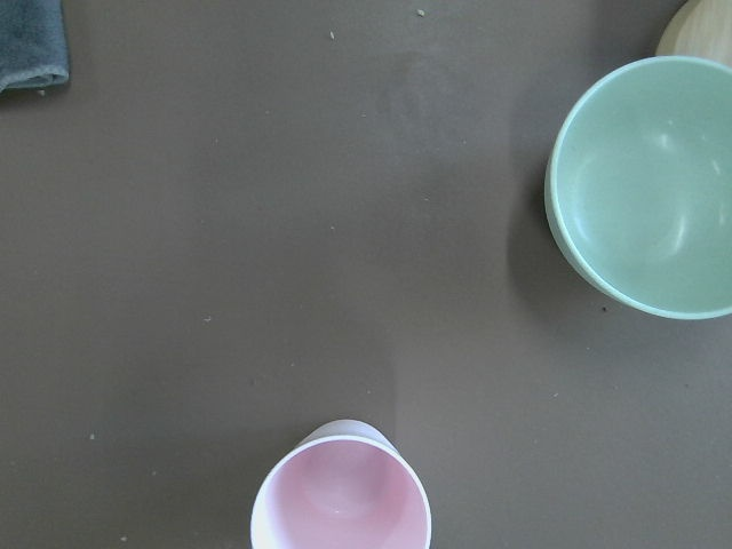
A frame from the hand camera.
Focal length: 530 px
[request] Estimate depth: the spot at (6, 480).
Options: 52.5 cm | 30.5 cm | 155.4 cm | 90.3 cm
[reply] 30.5 cm
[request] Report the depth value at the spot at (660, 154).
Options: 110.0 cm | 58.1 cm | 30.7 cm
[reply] 30.7 cm
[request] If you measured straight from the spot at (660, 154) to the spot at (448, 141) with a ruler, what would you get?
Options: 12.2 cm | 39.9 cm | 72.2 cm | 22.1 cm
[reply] 12.2 cm
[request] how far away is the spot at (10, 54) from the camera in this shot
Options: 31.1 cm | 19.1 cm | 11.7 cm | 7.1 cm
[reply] 31.1 cm
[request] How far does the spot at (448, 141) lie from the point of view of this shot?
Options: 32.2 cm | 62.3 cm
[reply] 32.2 cm
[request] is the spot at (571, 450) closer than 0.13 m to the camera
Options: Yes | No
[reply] No
